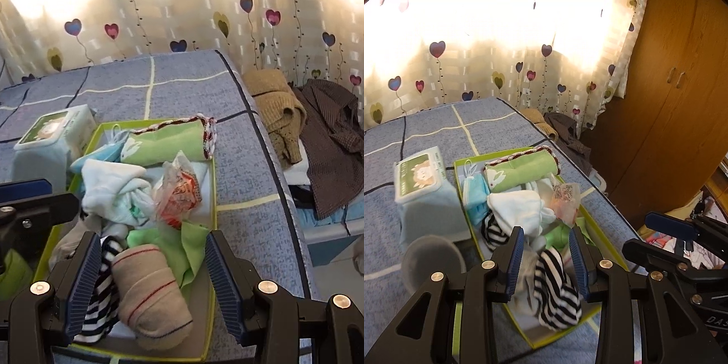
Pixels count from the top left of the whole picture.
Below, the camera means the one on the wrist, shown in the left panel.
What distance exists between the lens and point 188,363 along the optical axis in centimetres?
17.0

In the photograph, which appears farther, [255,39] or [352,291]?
[352,291]

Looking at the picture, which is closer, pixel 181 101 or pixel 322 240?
pixel 181 101

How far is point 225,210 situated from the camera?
27.1 centimetres

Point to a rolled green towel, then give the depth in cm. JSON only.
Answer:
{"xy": [165, 145], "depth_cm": 28.4}

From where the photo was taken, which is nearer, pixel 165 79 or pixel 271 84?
pixel 165 79

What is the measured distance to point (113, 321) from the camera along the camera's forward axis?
188mm

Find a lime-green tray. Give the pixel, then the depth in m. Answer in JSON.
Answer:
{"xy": [211, 309], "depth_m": 0.172}

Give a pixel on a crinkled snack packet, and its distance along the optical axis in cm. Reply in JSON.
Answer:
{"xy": [178, 196], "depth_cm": 21.6}

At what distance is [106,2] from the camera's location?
0.56 meters

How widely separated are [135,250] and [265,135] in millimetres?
238

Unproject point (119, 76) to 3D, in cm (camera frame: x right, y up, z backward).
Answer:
(-13.6, 23.7, -53.8)

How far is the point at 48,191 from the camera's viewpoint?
0.563ft

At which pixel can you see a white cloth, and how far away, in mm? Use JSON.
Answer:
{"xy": [110, 187], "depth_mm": 212}

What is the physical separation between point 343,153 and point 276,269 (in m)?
0.56

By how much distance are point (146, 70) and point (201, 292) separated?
1.646ft

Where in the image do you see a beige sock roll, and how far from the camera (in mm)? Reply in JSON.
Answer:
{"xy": [152, 297], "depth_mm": 166}

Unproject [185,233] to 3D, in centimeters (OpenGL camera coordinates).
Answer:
(0.4, -4.4, -21.9)

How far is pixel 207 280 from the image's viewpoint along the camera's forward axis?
0.20m

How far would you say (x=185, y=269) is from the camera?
0.20 m

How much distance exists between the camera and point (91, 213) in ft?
0.76

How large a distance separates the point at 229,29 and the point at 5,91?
0.67m
